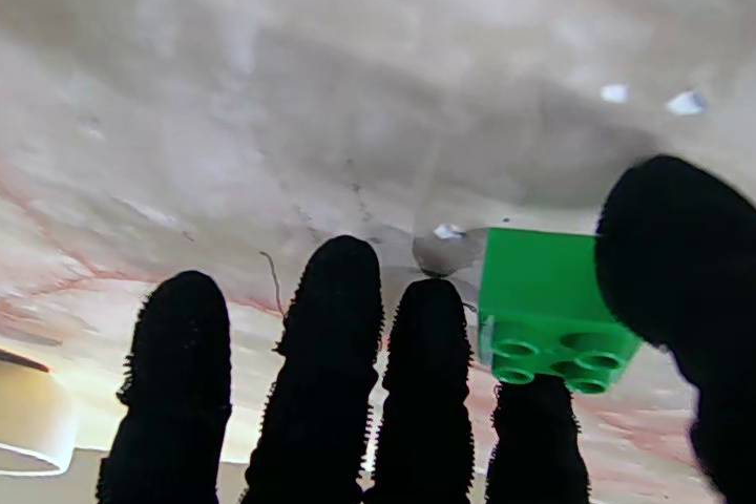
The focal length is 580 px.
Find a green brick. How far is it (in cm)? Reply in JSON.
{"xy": [548, 310], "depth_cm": 10.7}
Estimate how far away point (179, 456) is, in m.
0.102
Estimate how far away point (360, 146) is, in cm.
10.8
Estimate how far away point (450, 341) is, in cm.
12.0
